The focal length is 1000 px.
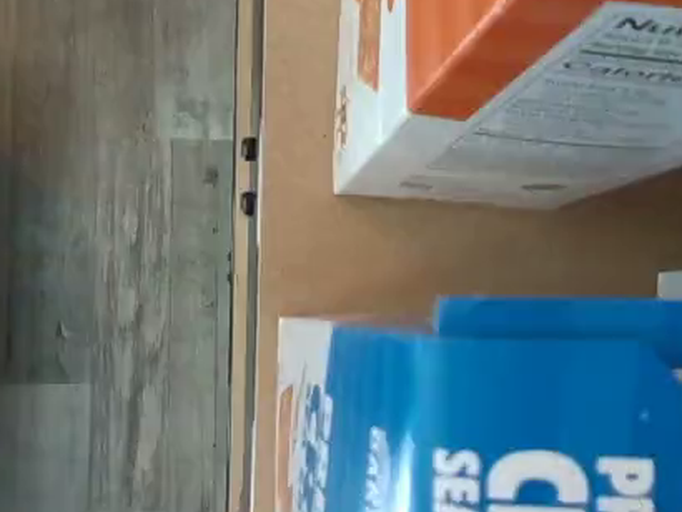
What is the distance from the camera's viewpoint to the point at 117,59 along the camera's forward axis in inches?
40.35

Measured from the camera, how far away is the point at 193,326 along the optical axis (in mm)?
1018

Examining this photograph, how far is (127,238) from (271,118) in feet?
2.375

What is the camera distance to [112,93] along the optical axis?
102.2 centimetres

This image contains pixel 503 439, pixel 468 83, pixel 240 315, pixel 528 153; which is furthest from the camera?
pixel 240 315

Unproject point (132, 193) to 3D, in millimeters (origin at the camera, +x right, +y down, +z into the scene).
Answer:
(-211, -63, 1019)

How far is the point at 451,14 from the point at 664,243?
0.654 feet

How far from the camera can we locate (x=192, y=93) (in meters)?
1.032

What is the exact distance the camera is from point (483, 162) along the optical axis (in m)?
0.236

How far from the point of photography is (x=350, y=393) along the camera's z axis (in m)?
0.153

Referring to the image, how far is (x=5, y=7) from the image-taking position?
1.015 m

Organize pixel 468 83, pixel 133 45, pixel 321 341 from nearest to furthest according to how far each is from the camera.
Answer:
pixel 468 83
pixel 321 341
pixel 133 45

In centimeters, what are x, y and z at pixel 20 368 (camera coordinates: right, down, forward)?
(-31.4, 11.0, 99.6)

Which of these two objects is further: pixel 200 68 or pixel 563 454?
pixel 200 68

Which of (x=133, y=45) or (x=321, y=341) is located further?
(x=133, y=45)

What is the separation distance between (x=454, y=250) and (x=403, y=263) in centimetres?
1.7

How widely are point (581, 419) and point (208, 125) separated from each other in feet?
3.128

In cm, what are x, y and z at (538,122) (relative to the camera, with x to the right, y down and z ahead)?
(3.7, -2.5, 18.9)

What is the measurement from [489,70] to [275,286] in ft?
0.559

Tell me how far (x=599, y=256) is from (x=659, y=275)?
2.1cm

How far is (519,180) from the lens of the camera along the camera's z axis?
0.863ft

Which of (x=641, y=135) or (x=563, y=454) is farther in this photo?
(x=641, y=135)

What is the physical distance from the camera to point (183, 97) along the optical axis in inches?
40.57
